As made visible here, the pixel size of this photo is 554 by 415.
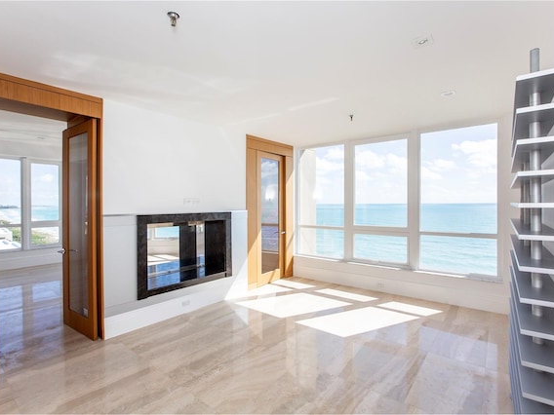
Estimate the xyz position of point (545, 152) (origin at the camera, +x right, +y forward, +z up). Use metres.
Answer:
(1.33, 1.50, 0.27)

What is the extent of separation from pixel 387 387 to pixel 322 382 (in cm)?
51

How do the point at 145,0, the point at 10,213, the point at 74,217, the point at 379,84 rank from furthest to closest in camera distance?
the point at 10,213, the point at 74,217, the point at 379,84, the point at 145,0

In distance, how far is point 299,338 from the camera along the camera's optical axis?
3269 millimetres

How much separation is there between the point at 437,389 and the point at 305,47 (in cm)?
281

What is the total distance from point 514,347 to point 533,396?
2.12ft

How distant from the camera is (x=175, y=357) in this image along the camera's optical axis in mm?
2902

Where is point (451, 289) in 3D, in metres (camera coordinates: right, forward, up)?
(2.50, 4.34, -1.18)

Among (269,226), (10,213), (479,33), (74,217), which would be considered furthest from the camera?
(10,213)

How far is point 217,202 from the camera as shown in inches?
179

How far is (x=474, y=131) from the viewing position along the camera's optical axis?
4.33 meters

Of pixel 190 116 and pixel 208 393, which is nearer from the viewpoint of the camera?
pixel 208 393

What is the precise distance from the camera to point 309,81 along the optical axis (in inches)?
113

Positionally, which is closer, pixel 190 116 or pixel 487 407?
pixel 487 407

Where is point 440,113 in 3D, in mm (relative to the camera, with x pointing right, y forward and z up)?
(2100, 3891, 1209)

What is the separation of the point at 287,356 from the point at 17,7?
3254mm

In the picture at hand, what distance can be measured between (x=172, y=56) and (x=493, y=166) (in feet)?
13.9

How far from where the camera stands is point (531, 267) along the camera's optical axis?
50.6 inches

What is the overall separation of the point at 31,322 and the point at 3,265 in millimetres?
4035

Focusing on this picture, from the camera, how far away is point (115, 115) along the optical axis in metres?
3.42

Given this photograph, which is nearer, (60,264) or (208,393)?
(208,393)

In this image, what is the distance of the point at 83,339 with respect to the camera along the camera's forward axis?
3.28m

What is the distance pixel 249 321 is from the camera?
12.3 ft
